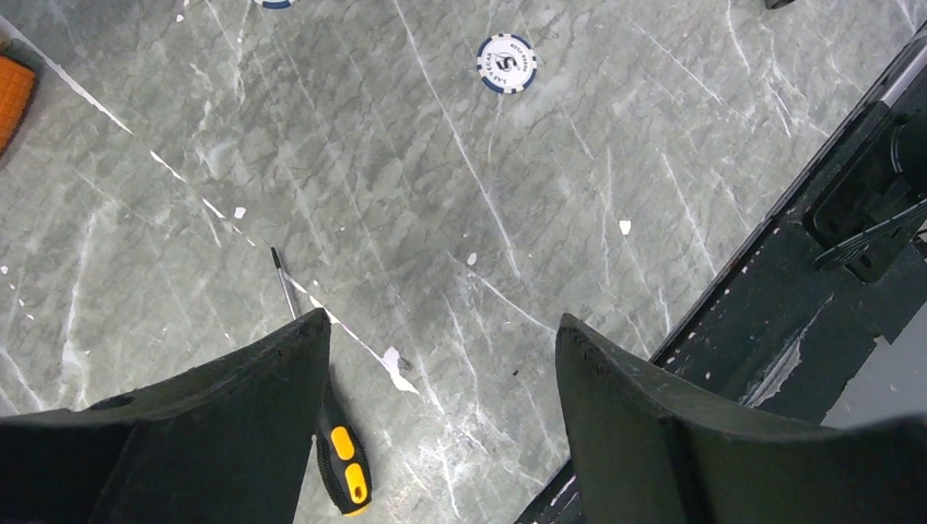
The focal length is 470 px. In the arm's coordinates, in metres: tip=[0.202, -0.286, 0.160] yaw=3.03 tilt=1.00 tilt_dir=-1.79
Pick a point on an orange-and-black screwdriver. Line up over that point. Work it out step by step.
Orange-and-black screwdriver: pixel (342, 459)
Going straight down, the gripper lands at: (413, 315)
Error right in the picture ≈ -0.038 m
Error up in the picture ≈ -0.080 m
Picture right, in the arm's axes = (cos(yaw), sin(yaw)) = (cos(3.03), sin(3.03)) = (-0.994, 0.111)
Picture up, in the arm's axes = (-sin(yaw), cos(yaw)) = (-0.111, -0.994)
Move = error right × picture right + error up × picture up = -0.038 × (-0.994, 0.111) + (-0.080) × (-0.111, -0.994) = (0.047, 0.075) m
Target = tip + move = (0.202, -0.286) + (0.047, 0.075) = (0.249, -0.211) m
Distance to move = √(0.047² + 0.075²) = 0.089 m
Lined up already (within 0.02 m)? 0.089 ≥ 0.02, so no
